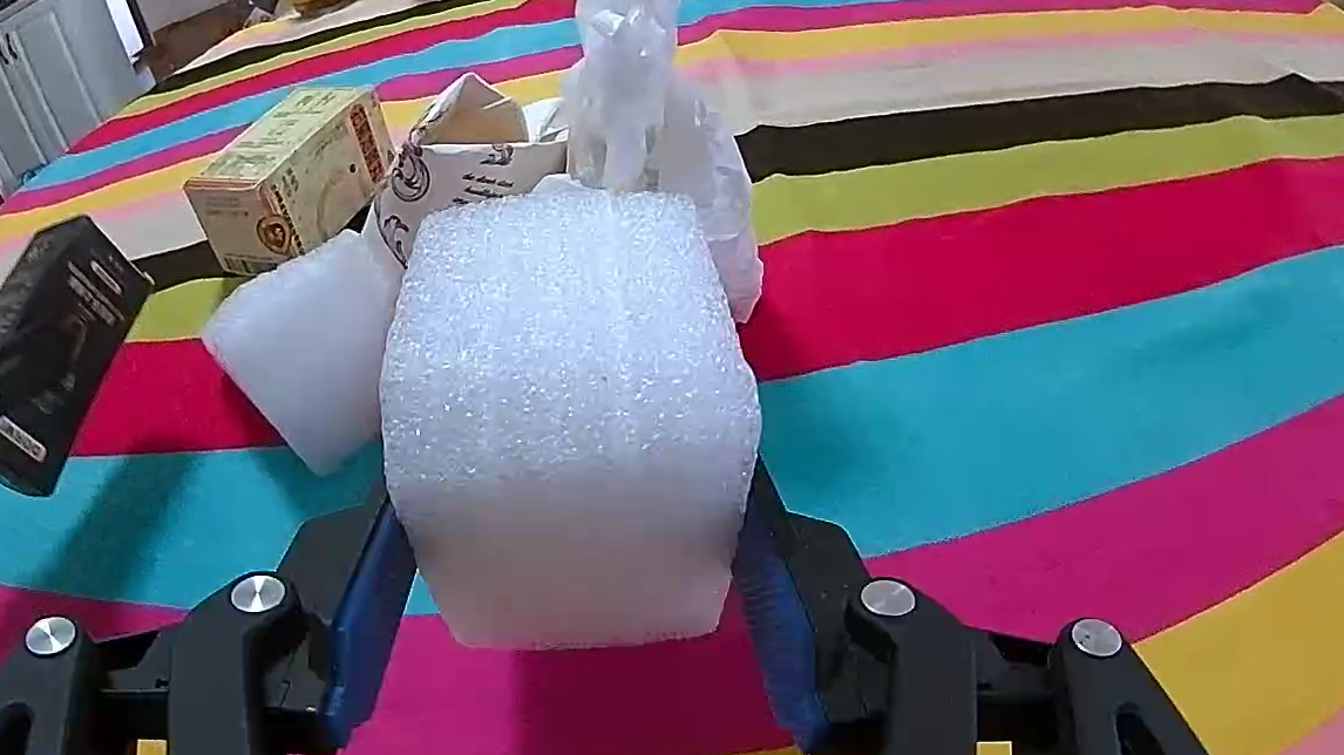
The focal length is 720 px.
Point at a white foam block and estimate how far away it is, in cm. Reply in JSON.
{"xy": [565, 382], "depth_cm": 10.1}
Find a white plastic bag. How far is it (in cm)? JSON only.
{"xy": [643, 128], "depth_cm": 17.7}
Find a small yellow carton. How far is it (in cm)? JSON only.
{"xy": [291, 181], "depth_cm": 29.3}
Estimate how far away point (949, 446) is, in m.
0.17
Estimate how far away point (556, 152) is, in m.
0.19
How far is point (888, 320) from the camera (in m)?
0.21
